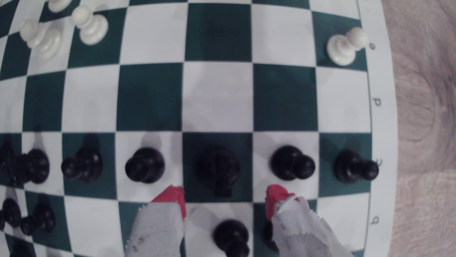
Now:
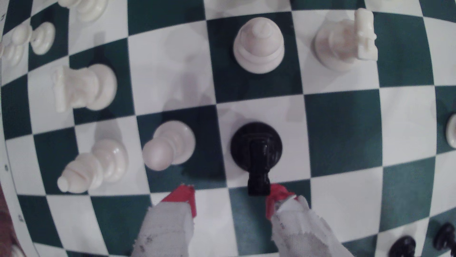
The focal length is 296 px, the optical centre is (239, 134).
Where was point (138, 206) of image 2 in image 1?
[56, 81]
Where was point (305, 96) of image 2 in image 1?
[188, 4]
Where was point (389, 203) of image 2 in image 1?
[262, 100]
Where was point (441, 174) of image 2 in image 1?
[326, 87]
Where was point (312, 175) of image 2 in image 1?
[185, 60]
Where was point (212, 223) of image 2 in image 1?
[102, 95]
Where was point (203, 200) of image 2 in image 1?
[100, 74]
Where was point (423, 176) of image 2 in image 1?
[301, 83]
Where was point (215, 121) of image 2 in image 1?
[123, 17]
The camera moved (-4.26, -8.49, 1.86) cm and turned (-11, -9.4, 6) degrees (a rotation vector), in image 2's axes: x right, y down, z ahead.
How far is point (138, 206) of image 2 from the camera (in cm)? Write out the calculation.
In image 1: (56, 81)
Lens distortion: too large to triangulate
Depth by eye ≈ 13.2 cm
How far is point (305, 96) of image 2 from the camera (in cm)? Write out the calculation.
In image 1: (188, 4)
Lens distortion: too large to triangulate
Depth by eye ≈ 12.1 cm
